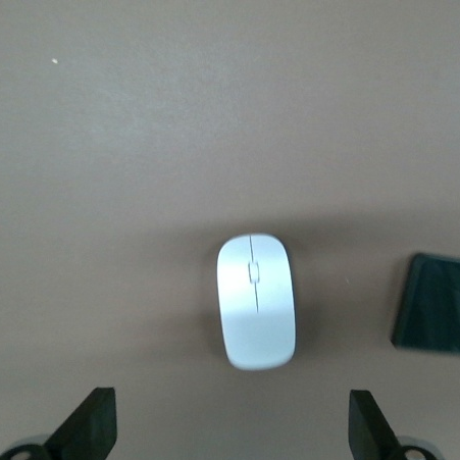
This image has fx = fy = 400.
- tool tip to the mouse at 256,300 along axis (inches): 5.8
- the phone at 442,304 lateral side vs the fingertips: right
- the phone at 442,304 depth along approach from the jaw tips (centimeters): 17.2
